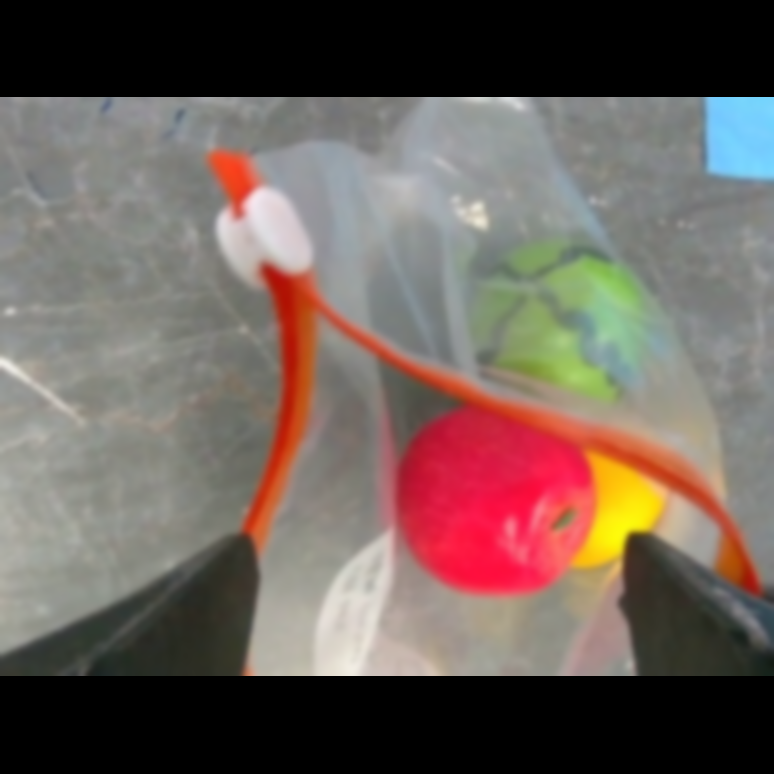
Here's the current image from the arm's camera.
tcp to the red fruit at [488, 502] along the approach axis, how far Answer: 7.9 cm.
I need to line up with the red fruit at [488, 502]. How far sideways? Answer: Right by 1.8 cm.
